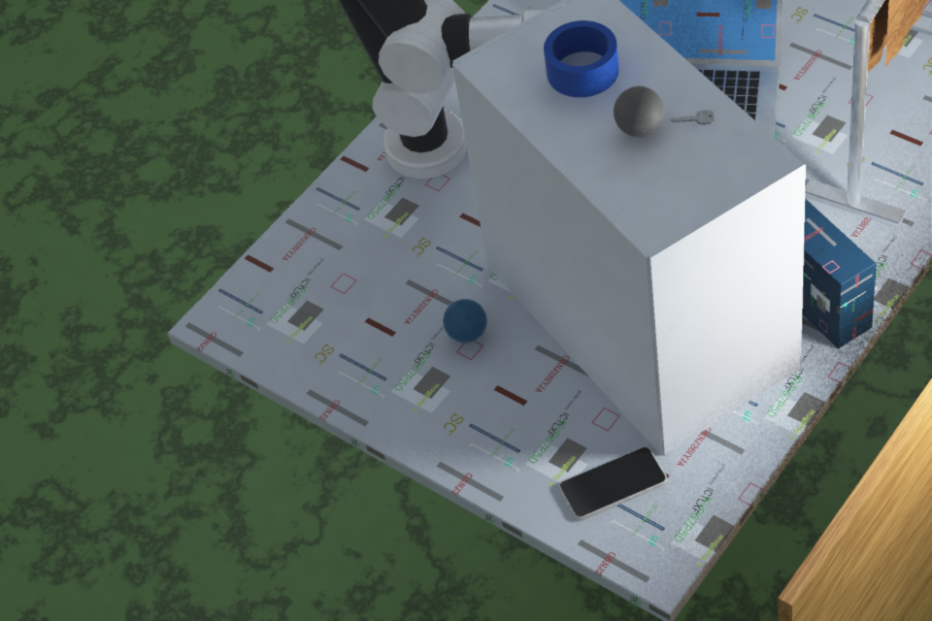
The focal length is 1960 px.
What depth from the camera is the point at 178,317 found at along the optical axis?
3.986m

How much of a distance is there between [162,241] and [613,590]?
1737 millimetres

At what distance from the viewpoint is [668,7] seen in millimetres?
3218

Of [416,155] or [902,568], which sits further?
[416,155]

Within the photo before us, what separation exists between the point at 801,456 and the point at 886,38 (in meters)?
0.942

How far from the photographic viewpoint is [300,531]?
3.631 metres

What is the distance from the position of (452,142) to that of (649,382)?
0.674 meters

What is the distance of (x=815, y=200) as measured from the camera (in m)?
3.055

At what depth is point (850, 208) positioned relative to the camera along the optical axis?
3.024 metres

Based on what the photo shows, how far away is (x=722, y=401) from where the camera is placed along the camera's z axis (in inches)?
109.87

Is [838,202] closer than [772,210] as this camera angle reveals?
No

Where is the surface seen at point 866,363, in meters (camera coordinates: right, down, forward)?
(0.758, 0.100, 3.713)

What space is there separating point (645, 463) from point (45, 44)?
2307 millimetres

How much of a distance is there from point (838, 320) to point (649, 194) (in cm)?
45.9

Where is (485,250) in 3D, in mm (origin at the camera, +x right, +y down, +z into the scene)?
(31, -92, 3018)

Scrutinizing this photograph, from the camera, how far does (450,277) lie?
119.98 inches

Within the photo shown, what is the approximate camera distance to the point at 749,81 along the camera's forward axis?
3.212 m

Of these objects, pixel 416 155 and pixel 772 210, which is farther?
pixel 416 155

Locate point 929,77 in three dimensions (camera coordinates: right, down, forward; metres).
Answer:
(0.753, -0.379, 3.188)

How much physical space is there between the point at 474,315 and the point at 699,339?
16.10 inches

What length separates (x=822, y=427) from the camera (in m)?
3.635

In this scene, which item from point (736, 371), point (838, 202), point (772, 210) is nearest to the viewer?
point (772, 210)

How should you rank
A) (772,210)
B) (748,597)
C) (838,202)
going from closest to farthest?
(772,210) → (838,202) → (748,597)
